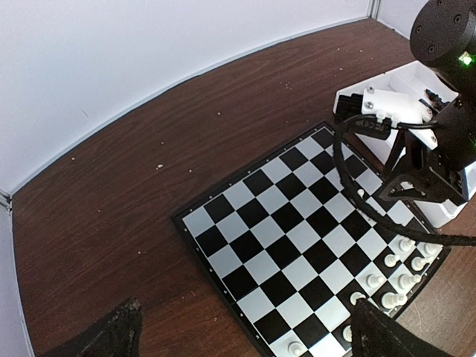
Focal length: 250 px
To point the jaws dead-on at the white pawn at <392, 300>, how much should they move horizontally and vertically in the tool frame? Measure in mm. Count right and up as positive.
173, -137
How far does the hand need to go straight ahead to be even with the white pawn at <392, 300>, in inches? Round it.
4
